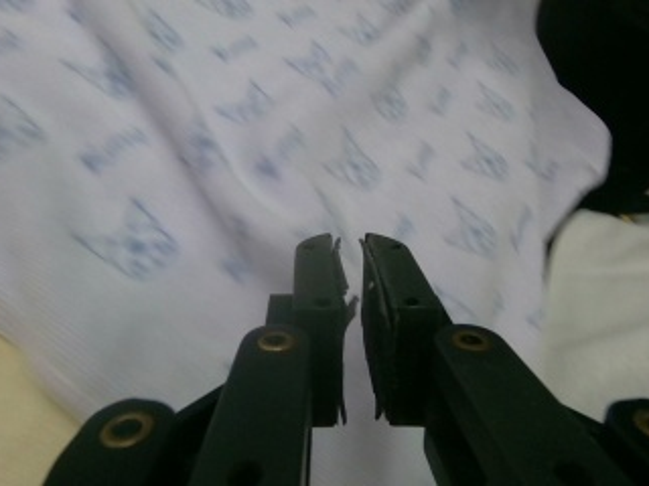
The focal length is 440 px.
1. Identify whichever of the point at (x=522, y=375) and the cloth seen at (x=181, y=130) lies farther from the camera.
cloth seen at (x=181, y=130)
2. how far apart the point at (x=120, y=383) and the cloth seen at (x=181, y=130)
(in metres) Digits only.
0.105
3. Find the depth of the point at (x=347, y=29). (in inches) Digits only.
9.9
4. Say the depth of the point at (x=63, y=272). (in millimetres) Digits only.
132
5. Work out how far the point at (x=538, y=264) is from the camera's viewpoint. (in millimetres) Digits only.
215
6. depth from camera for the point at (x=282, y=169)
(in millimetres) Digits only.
181
